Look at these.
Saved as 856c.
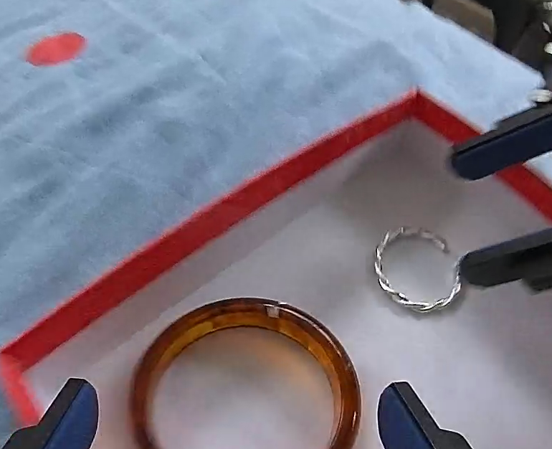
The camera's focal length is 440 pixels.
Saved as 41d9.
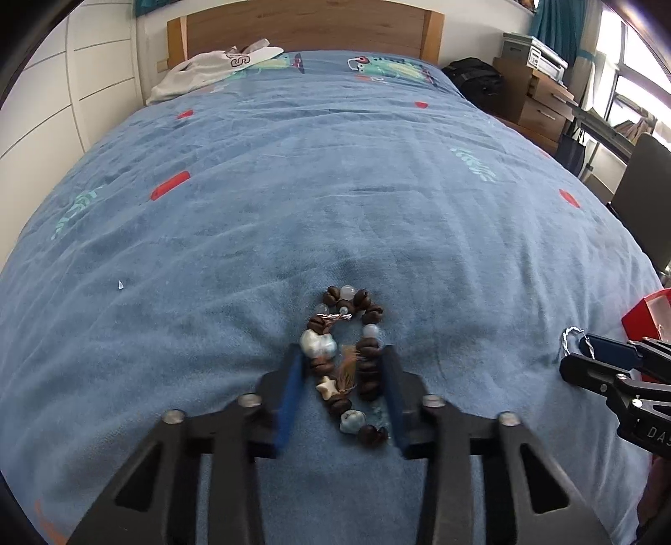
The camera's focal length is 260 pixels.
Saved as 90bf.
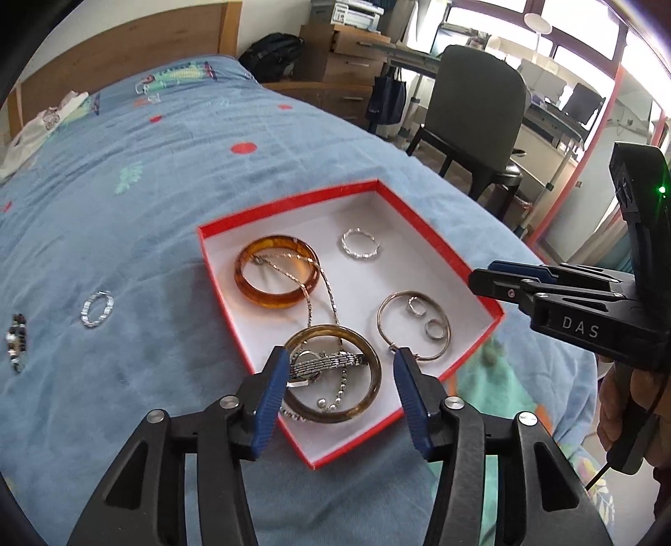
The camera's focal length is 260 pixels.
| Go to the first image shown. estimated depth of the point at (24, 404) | 102mm. |
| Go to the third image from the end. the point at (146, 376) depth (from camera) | 130mm. |
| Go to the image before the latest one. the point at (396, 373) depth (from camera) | 90mm. |
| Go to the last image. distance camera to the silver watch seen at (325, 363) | 181mm. |
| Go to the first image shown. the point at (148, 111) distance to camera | 222mm. |
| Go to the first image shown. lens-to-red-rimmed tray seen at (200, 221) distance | 142mm. |
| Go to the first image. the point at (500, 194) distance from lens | 185mm. |
